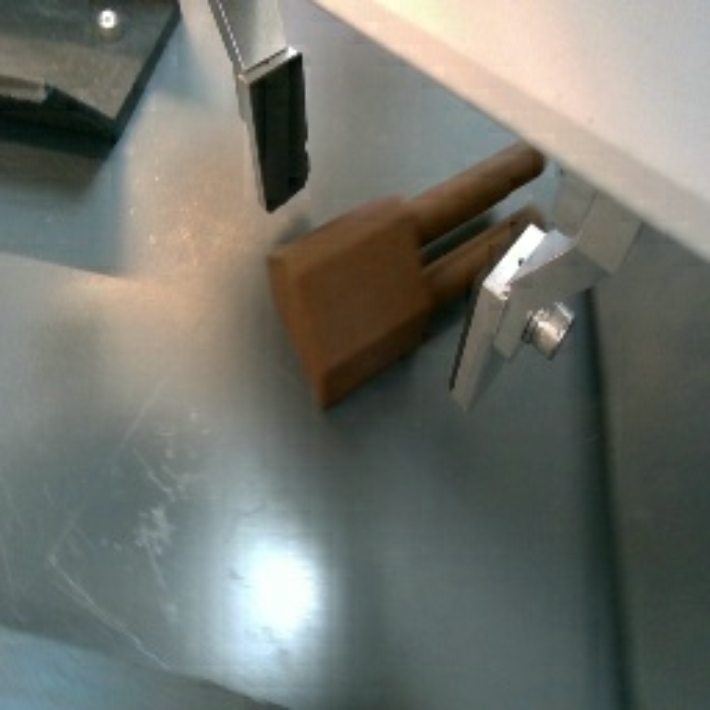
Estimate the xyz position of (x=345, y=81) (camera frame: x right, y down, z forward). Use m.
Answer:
(-0.001, -0.102, 0.215)

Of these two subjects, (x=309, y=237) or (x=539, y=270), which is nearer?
(x=539, y=270)

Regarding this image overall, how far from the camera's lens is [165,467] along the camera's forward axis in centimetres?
13.8

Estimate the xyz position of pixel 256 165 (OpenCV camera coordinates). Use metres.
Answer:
(-0.033, -0.053, 0.159)

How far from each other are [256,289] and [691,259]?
0.484 ft

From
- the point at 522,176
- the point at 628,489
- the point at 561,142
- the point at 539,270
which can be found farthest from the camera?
the point at 522,176

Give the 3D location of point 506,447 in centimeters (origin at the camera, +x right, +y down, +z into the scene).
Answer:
(5.3, 2.3, 14.4)

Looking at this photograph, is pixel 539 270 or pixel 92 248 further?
pixel 92 248

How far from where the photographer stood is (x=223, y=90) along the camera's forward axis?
0.687 ft

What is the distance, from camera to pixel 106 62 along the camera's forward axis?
204 mm

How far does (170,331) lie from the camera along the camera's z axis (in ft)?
0.514

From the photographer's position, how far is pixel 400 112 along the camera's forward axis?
207mm

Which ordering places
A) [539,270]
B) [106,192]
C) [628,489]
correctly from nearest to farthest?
[539,270] → [628,489] → [106,192]

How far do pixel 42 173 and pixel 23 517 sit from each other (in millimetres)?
115

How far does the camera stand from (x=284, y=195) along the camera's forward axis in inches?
6.74

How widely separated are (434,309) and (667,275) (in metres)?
0.076

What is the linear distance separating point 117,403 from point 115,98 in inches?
4.51

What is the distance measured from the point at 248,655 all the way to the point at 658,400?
132 mm

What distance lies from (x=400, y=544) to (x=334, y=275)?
6.4 cm

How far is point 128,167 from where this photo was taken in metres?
0.187

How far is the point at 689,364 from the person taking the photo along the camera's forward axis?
0.127m

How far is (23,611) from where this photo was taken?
0.121 metres
